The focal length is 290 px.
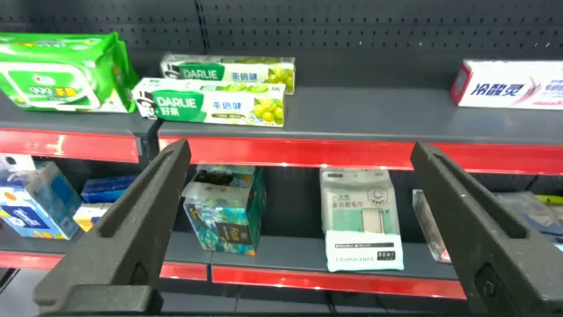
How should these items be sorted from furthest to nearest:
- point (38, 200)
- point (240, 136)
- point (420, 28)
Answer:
point (38, 200) → point (420, 28) → point (240, 136)

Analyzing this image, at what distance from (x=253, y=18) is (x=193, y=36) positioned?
141 millimetres

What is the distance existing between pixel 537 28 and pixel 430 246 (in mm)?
510

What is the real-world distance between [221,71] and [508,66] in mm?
432

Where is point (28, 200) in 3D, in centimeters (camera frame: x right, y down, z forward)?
(-60.1, 8.8, 69.8)

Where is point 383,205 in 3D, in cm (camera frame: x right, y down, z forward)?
(25.0, 10.1, 69.3)

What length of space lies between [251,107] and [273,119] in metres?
0.04

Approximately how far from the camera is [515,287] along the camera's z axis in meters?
0.07

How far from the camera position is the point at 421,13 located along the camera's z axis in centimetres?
56.6

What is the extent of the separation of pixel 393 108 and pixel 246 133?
22.9cm

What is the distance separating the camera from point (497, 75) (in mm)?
412

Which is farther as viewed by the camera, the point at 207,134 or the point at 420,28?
the point at 420,28

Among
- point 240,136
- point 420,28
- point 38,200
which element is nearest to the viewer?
point 240,136

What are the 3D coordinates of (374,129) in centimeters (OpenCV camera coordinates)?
(13.3, -4.7, 40.5)

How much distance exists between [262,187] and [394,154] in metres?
0.43

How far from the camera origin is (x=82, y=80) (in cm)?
42.8

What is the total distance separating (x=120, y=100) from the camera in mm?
453

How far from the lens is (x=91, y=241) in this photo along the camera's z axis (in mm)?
78

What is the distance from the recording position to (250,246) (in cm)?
69.6

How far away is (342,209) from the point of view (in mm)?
694

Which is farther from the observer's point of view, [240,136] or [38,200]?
[38,200]

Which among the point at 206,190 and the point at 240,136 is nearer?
the point at 240,136

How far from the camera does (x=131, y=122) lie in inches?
17.67
